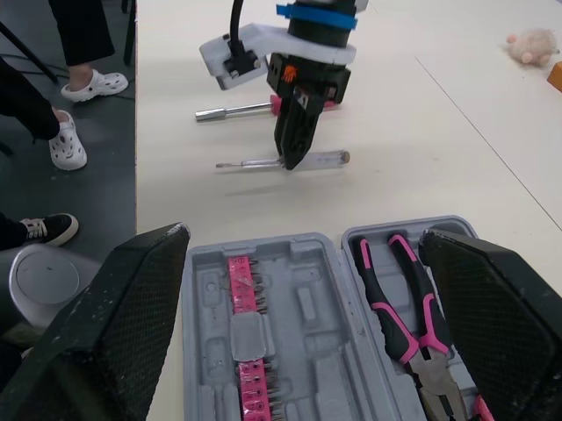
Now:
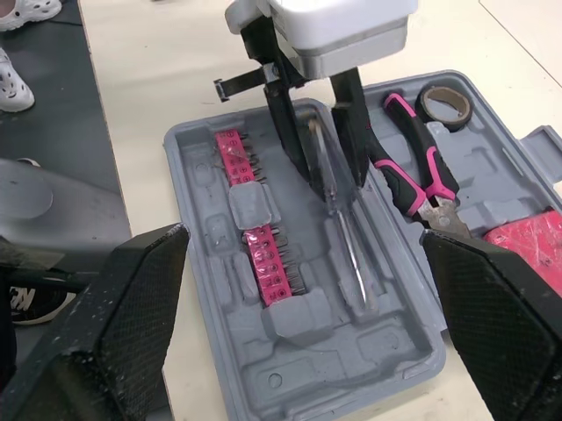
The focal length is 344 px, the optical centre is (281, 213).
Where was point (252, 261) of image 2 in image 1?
[241, 396]
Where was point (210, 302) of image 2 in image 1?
out of view
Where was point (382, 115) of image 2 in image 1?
[386, 251]
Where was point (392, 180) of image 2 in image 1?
[387, 324]
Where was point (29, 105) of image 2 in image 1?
[81, 166]
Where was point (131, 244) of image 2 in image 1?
on the gripper
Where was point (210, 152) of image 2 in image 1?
[221, 272]
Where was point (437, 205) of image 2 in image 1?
[429, 358]
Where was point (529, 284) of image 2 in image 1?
on the gripper
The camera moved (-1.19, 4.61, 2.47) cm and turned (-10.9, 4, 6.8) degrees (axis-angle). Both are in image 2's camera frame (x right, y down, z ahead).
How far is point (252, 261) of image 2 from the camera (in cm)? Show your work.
Same point in image 1: (241, 396)
Lens distortion: small
With the camera's turn undone = (241, 396) rotated by (10.9, -4, -6.8) degrees = (237, 325)
Disparity in y = 325 - 261 = 64 px
Pixels from centre = 325 - 213 = 112 px
Depth = (focal length * move down - pixels from centre * move ahead) / disparity = (344 * 4.61 - 112 * 2.47) / 64 = (1585.84 - 276.64) / 64 = 1309.2 / 64 = 20.5 cm
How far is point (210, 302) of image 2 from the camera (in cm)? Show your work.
Same point in image 1: out of view, so can't triangulate
Depth by eye: about 19.0 cm
